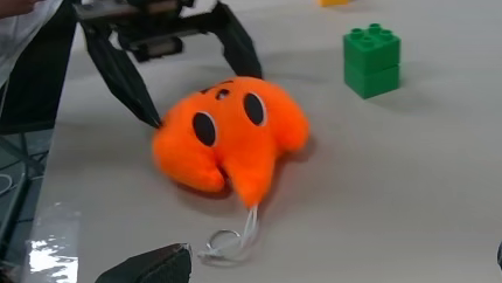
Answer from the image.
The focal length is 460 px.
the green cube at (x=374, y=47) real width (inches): 1.5
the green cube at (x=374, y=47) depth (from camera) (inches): 12.4
